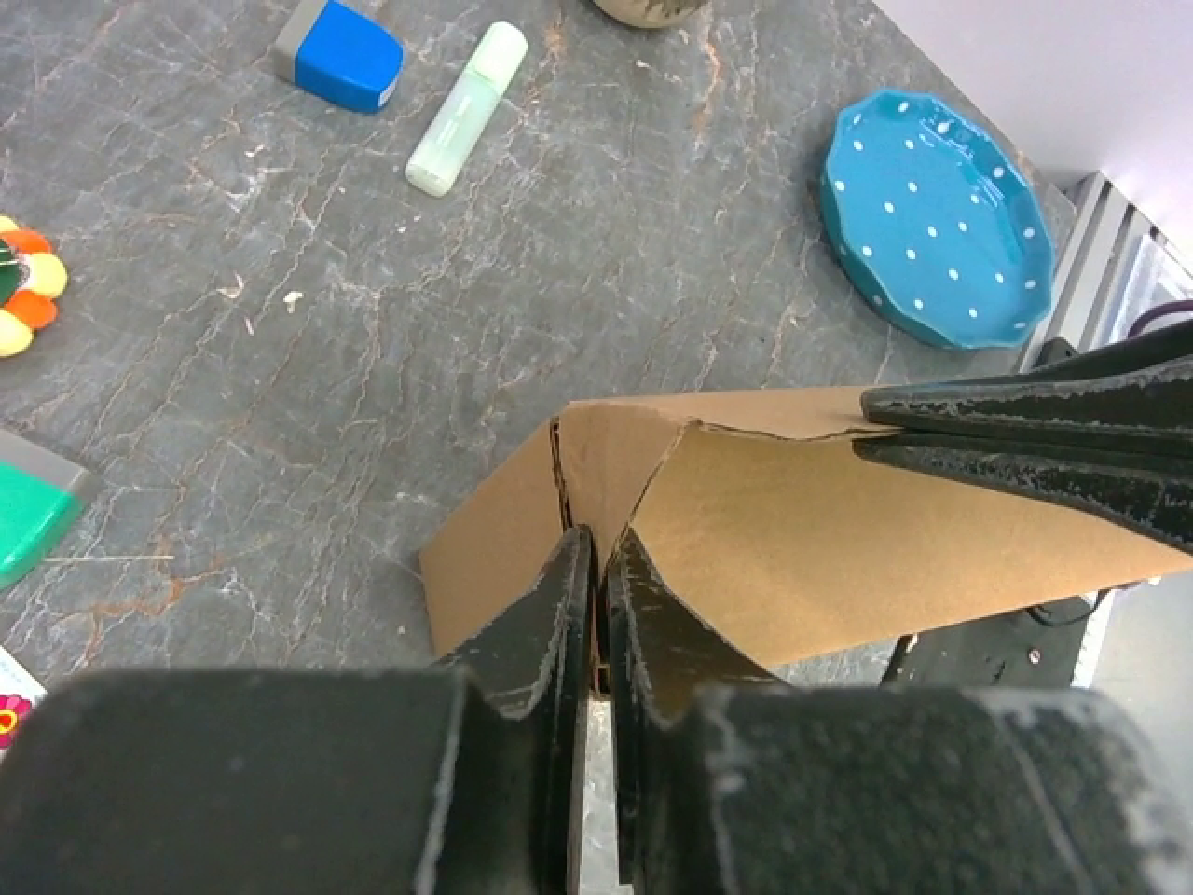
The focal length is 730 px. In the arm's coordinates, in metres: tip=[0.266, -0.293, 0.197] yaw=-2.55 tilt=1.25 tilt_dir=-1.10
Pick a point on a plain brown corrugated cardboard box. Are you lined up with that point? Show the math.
Plain brown corrugated cardboard box: at (806, 549)
Spot straight below the gripper: (599, 540)
Offset right in the picture ≈ 0.059 m
Offset up in the picture ≈ 0.006 m
Picture right, in the arm's axes = (cos(yaw), sin(yaw)) = (cos(-2.55), sin(-2.55)) = (-0.830, -0.558)
Picture up, in the arm's axes = (-sin(yaw), cos(yaw)) = (0.558, -0.830)
Move = offset right * picture right + offset up * picture up = 0.059 * (-0.830, -0.558) + 0.006 * (0.558, -0.830) = (-0.046, -0.038) m
New position = tip + move = (0.266, -0.293) + (-0.046, -0.038) = (0.220, -0.331) m
Distance to move = sqrt((-0.046)^2 + (-0.038)^2) = 0.060 m
Lined up (within 0.02 m)? 0.060 >= 0.02, so no
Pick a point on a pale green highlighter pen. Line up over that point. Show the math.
Pale green highlighter pen: at (444, 148)
Spot straight below the gripper: (599, 540)
Offset right in the picture ≈ -0.024 m
Offset up in the picture ≈ 0.233 m
Picture right, in the arm's axes = (cos(yaw), sin(yaw)) = (cos(-2.55), sin(-2.55)) = (-0.830, -0.558)
Picture up, in the arm's axes = (-sin(yaw), cos(yaw)) = (0.558, -0.830)
Move = offset right * picture right + offset up * picture up = -0.024 * (-0.830, -0.558) + 0.233 * (0.558, -0.830) = (0.150, -0.180) m
New position = tip + move = (0.266, -0.293) + (0.150, -0.180) = (0.416, -0.473) m
Distance to move = sqrt(0.150^2 + (-0.180)^2) = 0.234 m
Lined up before moving (within 0.02 m)? 0.234 >= 0.02, so no
